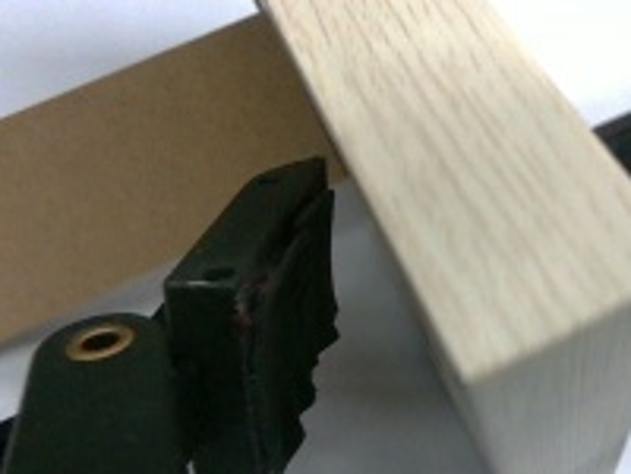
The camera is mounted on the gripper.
> how far away is the brown stand @ (23, 203) from the point at (134, 368)
Report lengths in mm. Leave out the unit.
152
> What's the distance to the point at (541, 7) from the camera position in mm? Leave out the unit.
409
> How far is the brown stand @ (23, 203) from me, looking through this camera in mm? Leave out the unit.
205
> does the camera sit more than 160 mm from the point at (134, 368)
No
> Which would the camera see as farther away: the point at (247, 320) or the point at (361, 402)?
point at (361, 402)
> is the point at (247, 428) nearer to camera compared to the point at (11, 143)
Yes
> How far is the point at (361, 402) from the point at (541, 7) in mm? Leave out the unit.
290
